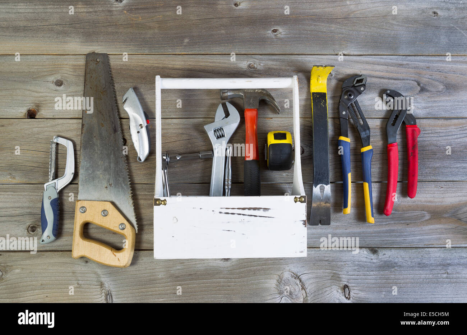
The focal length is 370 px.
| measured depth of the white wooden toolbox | 685 mm. |
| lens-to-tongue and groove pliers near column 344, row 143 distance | 774 mm. |
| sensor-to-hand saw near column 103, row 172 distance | 775 mm. |
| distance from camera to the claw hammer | 735 mm. |
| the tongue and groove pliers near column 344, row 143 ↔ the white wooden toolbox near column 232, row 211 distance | 282 mm. |
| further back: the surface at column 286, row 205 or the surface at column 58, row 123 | The surface at column 58, row 123. |
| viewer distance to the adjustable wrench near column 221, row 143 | 750 mm. |
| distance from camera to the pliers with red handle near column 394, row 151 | 781 mm. |
